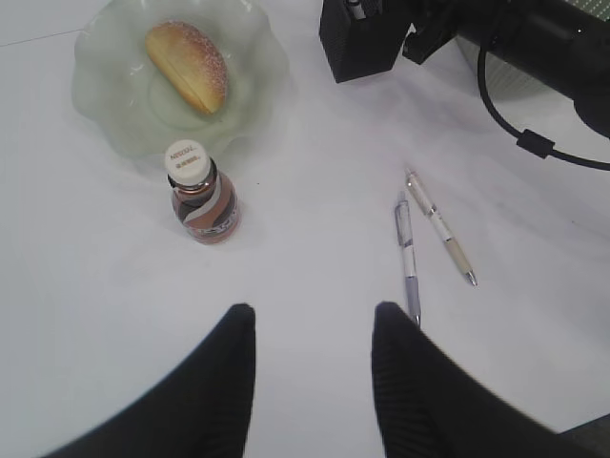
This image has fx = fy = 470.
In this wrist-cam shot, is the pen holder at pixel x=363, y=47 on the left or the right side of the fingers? right
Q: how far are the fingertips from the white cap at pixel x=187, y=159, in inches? 9.8 in
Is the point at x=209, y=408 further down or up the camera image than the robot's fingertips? down
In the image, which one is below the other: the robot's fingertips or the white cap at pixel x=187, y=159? the robot's fingertips
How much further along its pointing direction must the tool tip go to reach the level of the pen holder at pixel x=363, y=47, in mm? 428 mm
